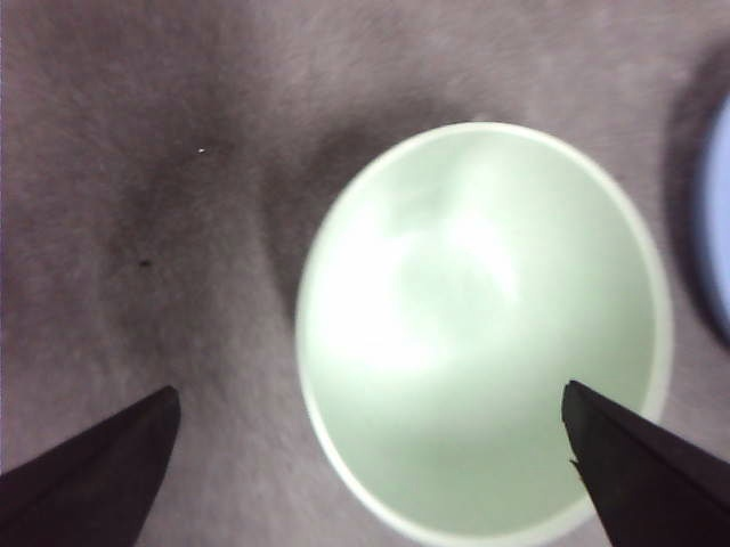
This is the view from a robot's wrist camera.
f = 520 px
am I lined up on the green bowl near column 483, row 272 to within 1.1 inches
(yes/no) no
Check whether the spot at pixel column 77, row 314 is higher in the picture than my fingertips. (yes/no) yes
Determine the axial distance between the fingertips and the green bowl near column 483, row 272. 4.4 inches
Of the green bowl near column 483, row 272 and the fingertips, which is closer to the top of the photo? the green bowl near column 483, row 272
